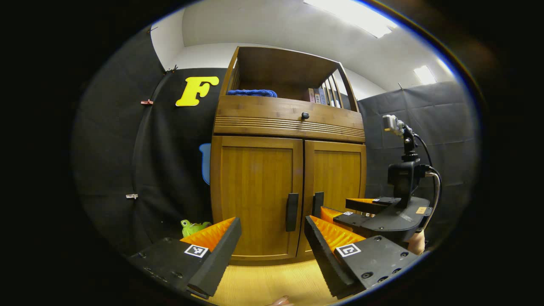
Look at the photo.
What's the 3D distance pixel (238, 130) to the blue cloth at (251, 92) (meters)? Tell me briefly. The real-world distance between pixel (238, 130) and the blue cloth at (251, 92) is approximately 0.199 m.
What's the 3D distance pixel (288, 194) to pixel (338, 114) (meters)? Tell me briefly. The real-world distance between pixel (288, 194) and pixel (338, 114) is approximately 0.378 m.
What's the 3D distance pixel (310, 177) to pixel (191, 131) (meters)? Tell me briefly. The real-world distance between pixel (310, 177) and pixel (191, 131) is approximately 0.771 m.
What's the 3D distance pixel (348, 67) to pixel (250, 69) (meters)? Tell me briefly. The real-world distance between pixel (348, 67) and pixel (250, 69) is approximately 2.071 m.
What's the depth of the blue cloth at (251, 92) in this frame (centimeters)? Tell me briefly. The blue cloth at (251, 92) has a depth from the camera of 46.7 cm.
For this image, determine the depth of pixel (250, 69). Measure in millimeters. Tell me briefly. The camera sees pixel (250, 69) at a depth of 689 mm.
